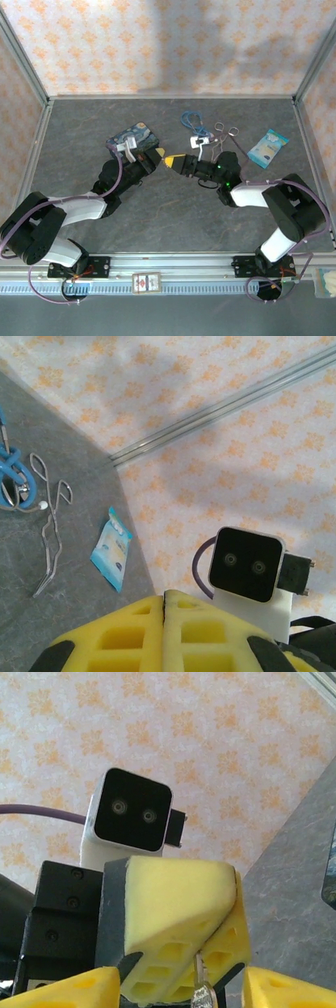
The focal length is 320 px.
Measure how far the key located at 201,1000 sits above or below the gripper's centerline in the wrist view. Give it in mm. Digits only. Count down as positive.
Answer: 8
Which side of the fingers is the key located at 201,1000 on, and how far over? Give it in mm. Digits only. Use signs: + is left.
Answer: -6
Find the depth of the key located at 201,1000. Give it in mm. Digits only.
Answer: 97
